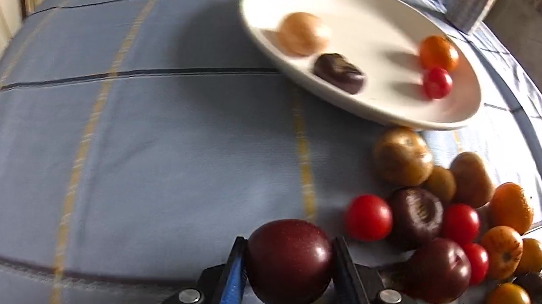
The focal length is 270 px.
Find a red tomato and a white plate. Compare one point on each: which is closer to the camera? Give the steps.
Red tomato: pixel (368, 217), depth ≈ 14.5 cm
White plate: pixel (377, 32), depth ≈ 27.7 cm
Compare the depths: 14.5 < 27.7
Closer to the camera: red tomato
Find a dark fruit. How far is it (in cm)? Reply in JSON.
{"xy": [288, 254], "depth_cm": 10.3}
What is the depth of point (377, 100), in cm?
21.1
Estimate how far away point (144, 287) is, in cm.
12.5
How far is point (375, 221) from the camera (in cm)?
14.4
